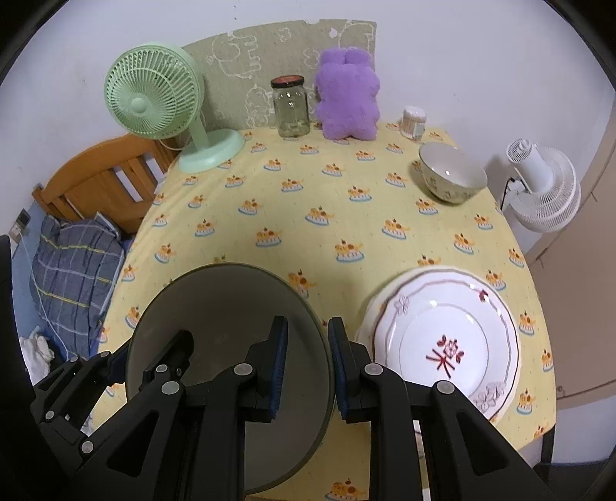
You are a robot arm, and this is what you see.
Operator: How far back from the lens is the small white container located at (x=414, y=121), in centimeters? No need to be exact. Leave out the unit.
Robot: 42
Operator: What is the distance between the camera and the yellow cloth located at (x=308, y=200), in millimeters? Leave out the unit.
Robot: 372
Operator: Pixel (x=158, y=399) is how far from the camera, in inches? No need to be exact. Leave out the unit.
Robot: 2
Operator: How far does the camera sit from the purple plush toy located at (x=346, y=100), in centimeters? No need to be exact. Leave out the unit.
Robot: 39
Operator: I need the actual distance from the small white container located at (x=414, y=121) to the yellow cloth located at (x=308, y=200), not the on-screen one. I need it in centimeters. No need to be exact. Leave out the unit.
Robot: 33
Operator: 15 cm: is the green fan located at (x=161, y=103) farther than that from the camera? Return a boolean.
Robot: True
